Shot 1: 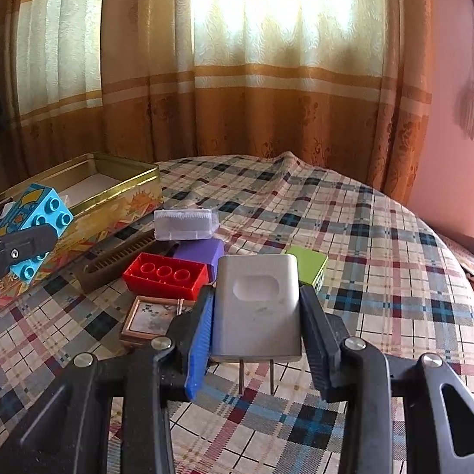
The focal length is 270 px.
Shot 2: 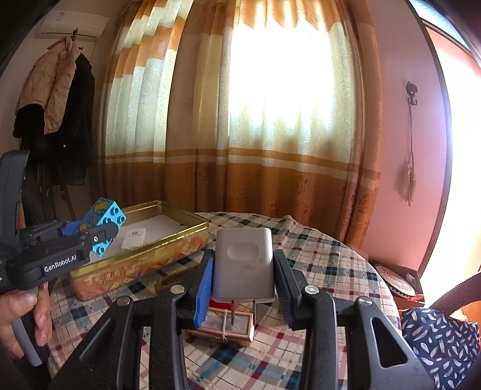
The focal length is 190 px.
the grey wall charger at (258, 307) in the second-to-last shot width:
1.3 inches
